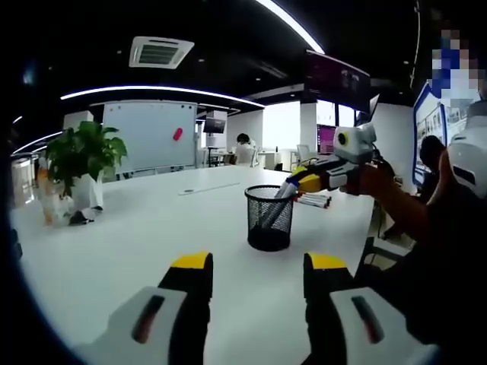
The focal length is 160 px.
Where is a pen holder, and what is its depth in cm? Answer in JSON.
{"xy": [269, 214], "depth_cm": 25.0}
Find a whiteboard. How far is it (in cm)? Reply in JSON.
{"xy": [148, 125], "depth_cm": 107.7}
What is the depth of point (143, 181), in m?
0.787
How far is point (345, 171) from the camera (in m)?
0.250
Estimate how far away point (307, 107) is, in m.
4.719
